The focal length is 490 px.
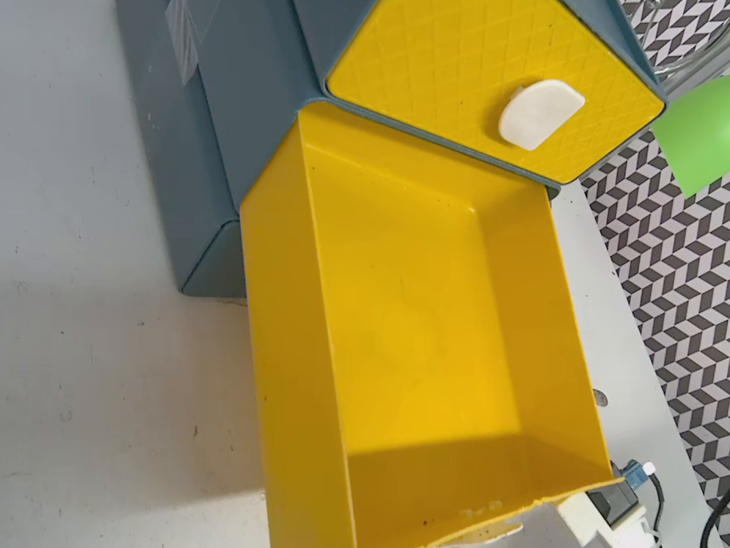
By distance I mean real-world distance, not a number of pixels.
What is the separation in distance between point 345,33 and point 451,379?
0.183m

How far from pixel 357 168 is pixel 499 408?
0.539 ft

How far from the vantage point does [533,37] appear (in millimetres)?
191

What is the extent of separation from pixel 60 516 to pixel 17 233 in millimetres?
127

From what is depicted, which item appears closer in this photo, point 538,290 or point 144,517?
point 144,517

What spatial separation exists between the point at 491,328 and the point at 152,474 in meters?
0.211

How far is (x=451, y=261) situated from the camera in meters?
0.319

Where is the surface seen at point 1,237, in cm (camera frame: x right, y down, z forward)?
(-16.8, -1.4, 26.1)

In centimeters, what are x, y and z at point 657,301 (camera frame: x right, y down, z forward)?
(48.0, 4.2, 74.7)

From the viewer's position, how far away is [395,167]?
29.5 cm

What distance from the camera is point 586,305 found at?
24.67 inches

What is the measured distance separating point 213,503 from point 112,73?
0.254 m

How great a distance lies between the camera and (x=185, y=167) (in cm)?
27.9

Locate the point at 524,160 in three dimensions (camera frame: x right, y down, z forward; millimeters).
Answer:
(87, -55, 258)

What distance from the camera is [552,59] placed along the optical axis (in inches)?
7.94

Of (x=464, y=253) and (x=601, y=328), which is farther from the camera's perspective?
(x=601, y=328)

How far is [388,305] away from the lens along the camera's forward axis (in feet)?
0.901

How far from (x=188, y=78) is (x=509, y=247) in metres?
0.209

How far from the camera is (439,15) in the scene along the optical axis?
0.579 feet

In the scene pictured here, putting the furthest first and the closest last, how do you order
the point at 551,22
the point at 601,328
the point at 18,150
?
1. the point at 601,328
2. the point at 18,150
3. the point at 551,22

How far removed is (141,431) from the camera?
0.836 ft

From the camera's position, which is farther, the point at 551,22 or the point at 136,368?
the point at 136,368

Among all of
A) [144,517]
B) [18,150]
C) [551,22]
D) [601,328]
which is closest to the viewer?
[551,22]
